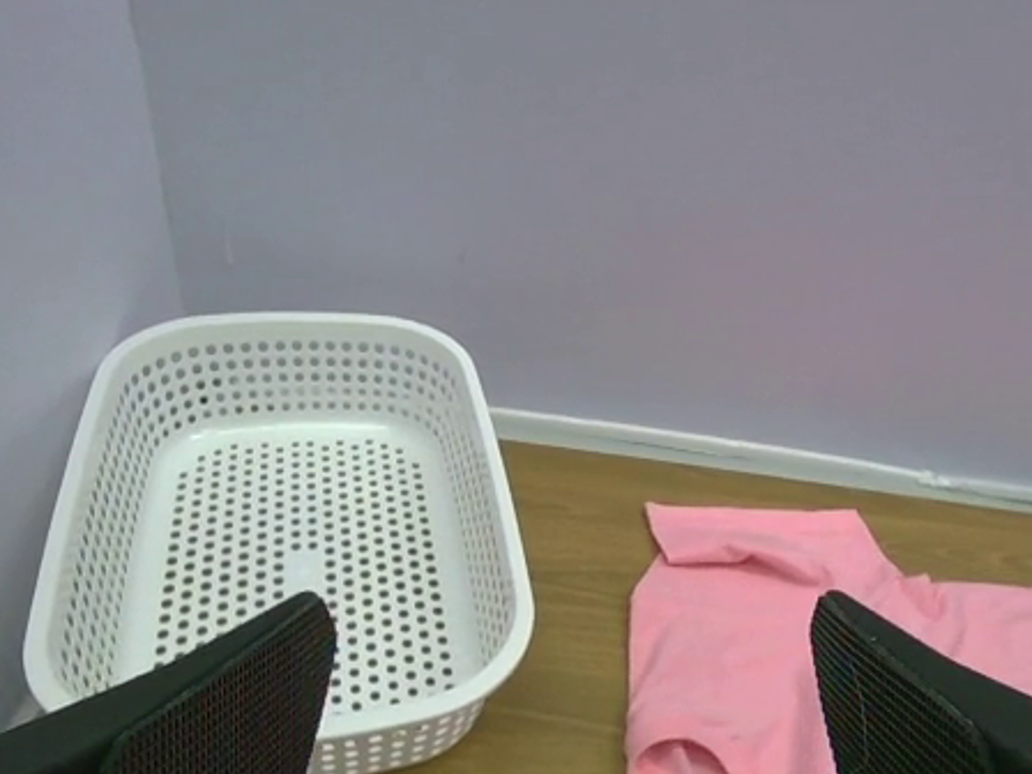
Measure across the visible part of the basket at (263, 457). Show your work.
True span ≈ 26.8 cm
Edges: (67, 472), (532, 599)
Apparent span = √((532 - 67)² + (599 - 472)²) = 482 px
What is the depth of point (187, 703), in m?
0.100
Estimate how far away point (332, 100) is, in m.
0.597
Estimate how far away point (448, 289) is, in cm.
68.8
